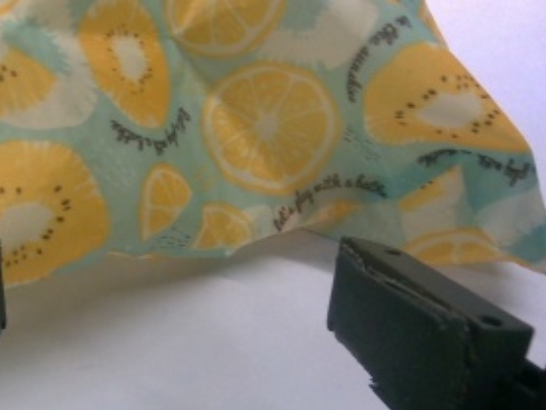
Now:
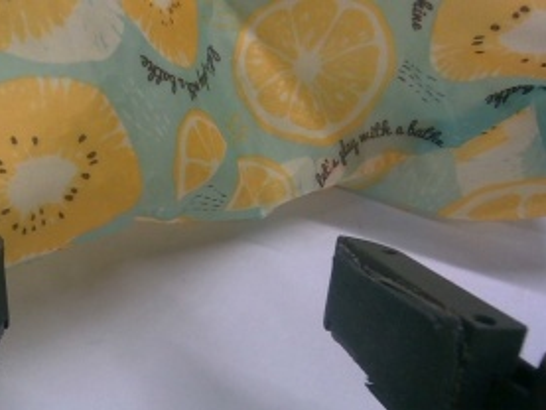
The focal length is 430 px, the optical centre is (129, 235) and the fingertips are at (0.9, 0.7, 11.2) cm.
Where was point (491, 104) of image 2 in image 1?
[423, 164]
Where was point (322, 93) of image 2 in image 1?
[279, 150]
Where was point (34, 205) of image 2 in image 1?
[16, 243]
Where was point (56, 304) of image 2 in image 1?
[45, 332]
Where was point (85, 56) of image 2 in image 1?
[62, 123]
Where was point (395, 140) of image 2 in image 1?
[344, 192]
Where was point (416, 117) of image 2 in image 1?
[362, 172]
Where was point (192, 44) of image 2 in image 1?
[161, 108]
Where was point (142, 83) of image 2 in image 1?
[112, 143]
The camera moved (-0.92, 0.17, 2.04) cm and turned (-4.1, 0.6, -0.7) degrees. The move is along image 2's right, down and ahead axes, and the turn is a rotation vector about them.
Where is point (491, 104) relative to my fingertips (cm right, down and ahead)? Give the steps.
In image 1: (423, 164)
Lens distortion: small
Without the rotation = (423, 164) rotated by (4.1, -0.6, 0.7) degrees = (422, 136)
Disparity in x = 422 - 491 = -69 px
Pixels from centre = 422 - 129 = 293 px
Depth = (focal length × move right - pixels from centre × move ahead) / disparity = (430 × (-0.92) - 293 × 2.04) / (-69) = (-395.6 - 597.72) / (-69) = -993.32 / (-69) = 14.4 cm
Right of the camera ≈ 12.3 cm
Down from the camera ≈ -4.4 cm
From the fingertips = (right, down, depth) - fingertips = (12.3, -4.4, 14.4) - (0.9, 0.7, 11.2) = (11.4, -5.1, 3.2) cm
If I closed now, would that point be between the fingertips? no
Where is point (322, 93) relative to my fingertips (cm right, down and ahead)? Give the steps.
In image 1: (279, 150)
Lens distortion: small
Without the rotation = (279, 150) rotated by (4.1, -0.6, 0.7) degrees = (278, 120)
Disparity in x = 278 - 322 = -44 px
Pixels from centre = 278 - 129 = 149 px
Depth = (focal length × move right - pixels from centre × move ahead) / disparity = (430 × (-0.92) - 149 × 2.04) / (-44) = (-395.6 - 303.96) / (-44) = -699.56 / (-44) = 15.9 cm
Right of the camera = (x - centre x) × depth / focal length = (322 - 129) × 15.9 / 430 = 7.1 cm
Down from the camera = (y - centre y) × depth / focal length = (93 - 235) × 15.9 / 430 = -5.3 cm
From the fingertips = (right, down, depth) - fingertips = (7.1, -5.3, 15.9) - (0.9, 0.7, 11.2) = (6.2, -6.0, 4.7) cm
If I closed now, would that point be between the fingertips? no
